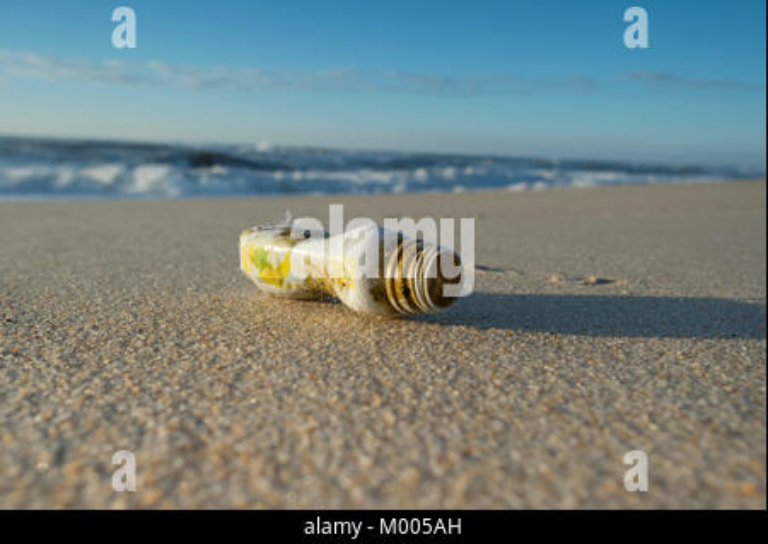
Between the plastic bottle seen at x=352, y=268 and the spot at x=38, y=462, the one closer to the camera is the spot at x=38, y=462.
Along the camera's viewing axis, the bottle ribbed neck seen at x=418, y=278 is three hundred nineteen millimetres out.
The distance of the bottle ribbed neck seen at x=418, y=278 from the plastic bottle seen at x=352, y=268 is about thirty-one millimetres.
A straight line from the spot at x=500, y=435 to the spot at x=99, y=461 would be one hundred twenty-five millimetres long.
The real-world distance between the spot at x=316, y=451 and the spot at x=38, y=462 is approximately eighty-four millimetres.
